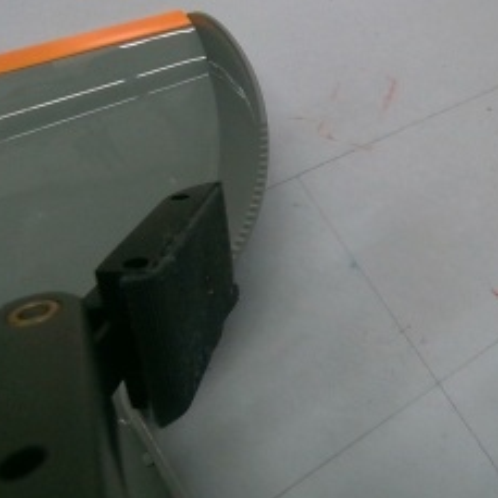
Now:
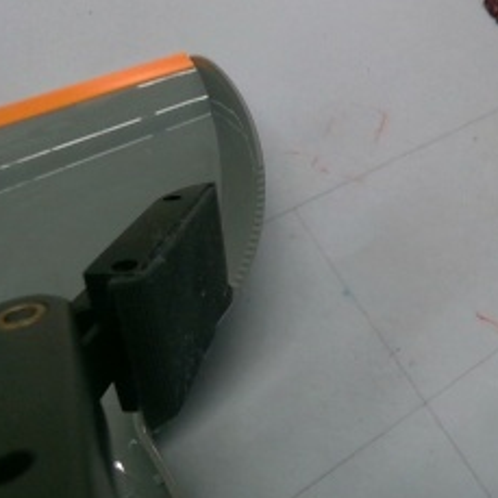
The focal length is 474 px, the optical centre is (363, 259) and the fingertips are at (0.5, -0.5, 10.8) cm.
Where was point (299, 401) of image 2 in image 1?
[303, 380]
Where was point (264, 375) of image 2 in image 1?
[266, 351]
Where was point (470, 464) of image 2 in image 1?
[486, 449]
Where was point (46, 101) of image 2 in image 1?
[20, 57]
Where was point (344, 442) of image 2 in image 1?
[351, 424]
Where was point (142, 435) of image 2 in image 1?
[132, 414]
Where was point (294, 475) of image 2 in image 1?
[297, 459]
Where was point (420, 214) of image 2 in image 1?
[432, 185]
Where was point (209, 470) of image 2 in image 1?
[206, 453]
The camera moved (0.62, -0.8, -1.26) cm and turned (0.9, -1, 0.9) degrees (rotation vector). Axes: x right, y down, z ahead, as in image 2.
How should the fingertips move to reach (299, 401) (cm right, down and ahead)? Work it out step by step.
Match in image 1: (303, 380)
Lens distortion: small, but the parallax is too slight for a reliable depth
Estimated depth ≈ 16.3 cm
Right of the camera = (x − centre x) × depth ÷ focal length = (299 − 363) × 16.3 ÷ 474 = -2.2 cm
Down from the camera = (y − centre y) × depth ÷ focal length = (401 − 259) × 16.3 ÷ 474 = 4.9 cm
Offset = (right, down, depth) − fingertips = (-2.2, 4.9, 16.3) − (0.5, -0.5, 10.8) = (-2.7, 5.4, 5.5) cm
Between the fingers? no
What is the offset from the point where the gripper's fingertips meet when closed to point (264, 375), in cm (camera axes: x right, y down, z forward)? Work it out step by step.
Match in image 1: (266, 351)
Lens distortion: small
With the camera's turn undone = (266, 351) rotated by (-0.9, 1, -0.9) degrees = (276, 360)
Parallax in y = 360 − 375 = -15 px
Pixels from centre = 360 − 259 = 101 px
Depth = (focal length × move down − pixels from centre × move ahead) ÷ parallax = (474 × (-0.8) − 101 × (-1.26)) ÷ (-15) = (-379.2 − (-127.26)) ÷ (-15) = -251.94 ÷ (-15) = 16.8 cm
Right of the camera = (x − centre x) × depth ÷ focal length = (264 − 363) × 16.8 ÷ 474 = -3.5 cm
Down from the camera = (y − centre y) × depth ÷ focal length = (375 − 259) × 16.8 ÷ 474 = 4.1 cm
Offset = (right, down, depth) − fingertips = (-3.5, 4.1, 16.8) − (0.5, -0.5, 10.8) = (-4.0, 4.6, 6.0) cm
Between the fingers? no
